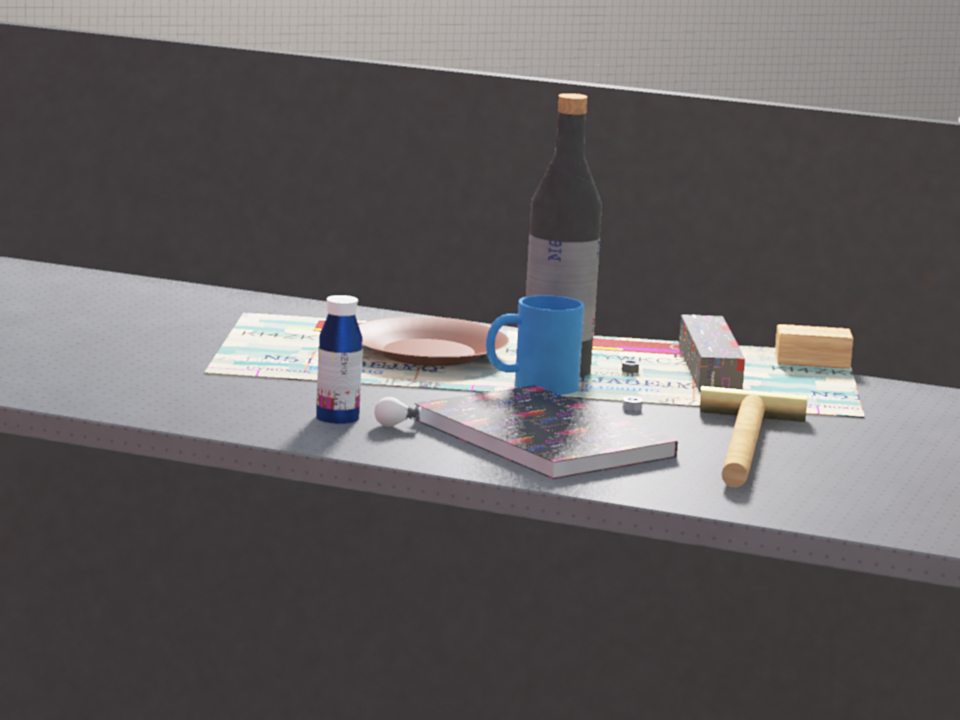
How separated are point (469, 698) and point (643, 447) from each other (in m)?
1.107

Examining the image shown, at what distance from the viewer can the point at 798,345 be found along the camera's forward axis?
2965mm

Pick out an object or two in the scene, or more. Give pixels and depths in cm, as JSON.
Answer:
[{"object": "bottle", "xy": [567, 224], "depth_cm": 282.3}, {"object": "plate", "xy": [429, 340], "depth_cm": 298.1}]

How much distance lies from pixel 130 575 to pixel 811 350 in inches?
47.59

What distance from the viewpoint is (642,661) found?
3.504 m

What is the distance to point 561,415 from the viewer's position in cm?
266.7

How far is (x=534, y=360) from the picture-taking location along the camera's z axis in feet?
9.157

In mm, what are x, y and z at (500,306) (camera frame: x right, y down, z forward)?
(27, -70, 3463)

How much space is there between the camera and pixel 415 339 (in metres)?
2.982

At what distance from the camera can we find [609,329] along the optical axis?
3417 mm

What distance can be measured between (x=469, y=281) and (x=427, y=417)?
0.817 metres

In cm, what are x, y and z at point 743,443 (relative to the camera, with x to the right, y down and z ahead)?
(25.5, 8.1, 257.3)

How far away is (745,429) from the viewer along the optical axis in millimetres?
2622

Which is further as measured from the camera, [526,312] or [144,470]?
[144,470]

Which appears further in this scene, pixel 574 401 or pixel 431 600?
pixel 431 600

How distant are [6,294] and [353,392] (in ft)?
2.091

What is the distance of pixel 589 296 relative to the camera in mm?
2857

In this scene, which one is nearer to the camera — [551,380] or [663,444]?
[663,444]
